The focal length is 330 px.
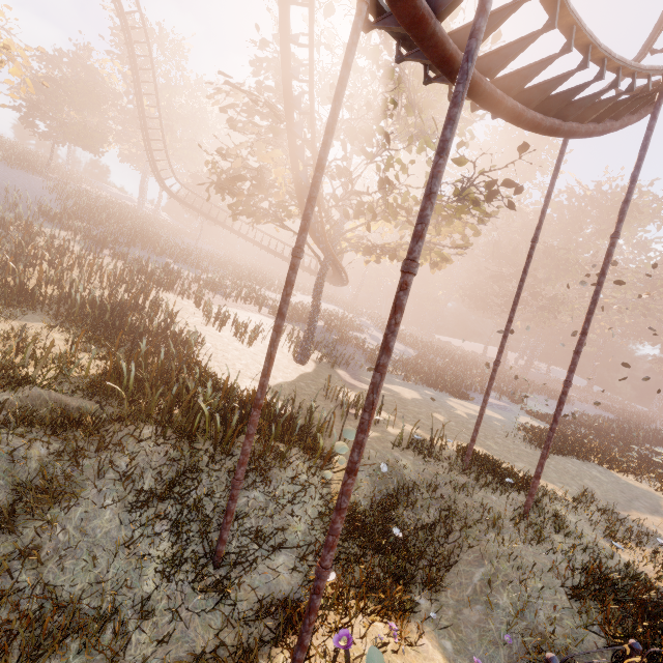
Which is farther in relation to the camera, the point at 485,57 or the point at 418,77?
the point at 418,77

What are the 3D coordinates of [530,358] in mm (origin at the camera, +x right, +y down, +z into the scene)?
(36075, 4966, 59969)

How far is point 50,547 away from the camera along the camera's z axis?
5.10 m

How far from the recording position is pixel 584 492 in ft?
41.9

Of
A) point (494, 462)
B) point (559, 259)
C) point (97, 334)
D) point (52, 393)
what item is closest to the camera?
point (52, 393)

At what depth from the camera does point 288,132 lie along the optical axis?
13031mm

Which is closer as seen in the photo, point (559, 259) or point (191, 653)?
point (191, 653)

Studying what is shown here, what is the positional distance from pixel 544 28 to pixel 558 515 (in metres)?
11.0

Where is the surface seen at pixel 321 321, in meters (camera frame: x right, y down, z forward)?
(-1.00, -1.00, 33.84)

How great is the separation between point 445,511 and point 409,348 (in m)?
32.9

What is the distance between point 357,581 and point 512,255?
53300 mm

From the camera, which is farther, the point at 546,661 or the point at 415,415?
the point at 415,415

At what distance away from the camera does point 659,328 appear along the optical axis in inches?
2379

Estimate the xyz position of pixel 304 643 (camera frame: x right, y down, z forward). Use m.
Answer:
(-0.35, 4.03, 4.28)

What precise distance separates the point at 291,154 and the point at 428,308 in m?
52.3

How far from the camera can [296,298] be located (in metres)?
42.3

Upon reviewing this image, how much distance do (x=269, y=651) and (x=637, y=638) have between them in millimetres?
6562

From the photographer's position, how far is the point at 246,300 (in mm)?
26609

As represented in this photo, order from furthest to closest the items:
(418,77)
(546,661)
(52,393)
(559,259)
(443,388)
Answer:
1. (559,259)
2. (443,388)
3. (418,77)
4. (52,393)
5. (546,661)

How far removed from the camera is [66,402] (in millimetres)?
8039

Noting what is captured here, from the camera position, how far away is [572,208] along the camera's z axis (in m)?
53.1

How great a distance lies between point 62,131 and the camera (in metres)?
40.3

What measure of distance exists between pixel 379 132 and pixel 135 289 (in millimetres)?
15433
